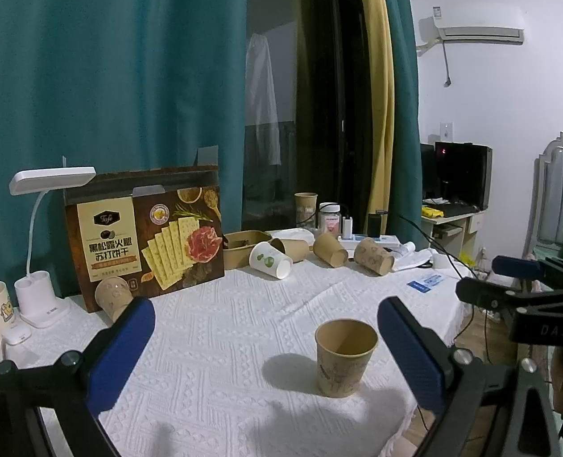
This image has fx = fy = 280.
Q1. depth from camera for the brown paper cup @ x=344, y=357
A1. 26.2 cm

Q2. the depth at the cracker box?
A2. 49.3 cm

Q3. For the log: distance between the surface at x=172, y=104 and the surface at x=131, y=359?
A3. 65.0 cm

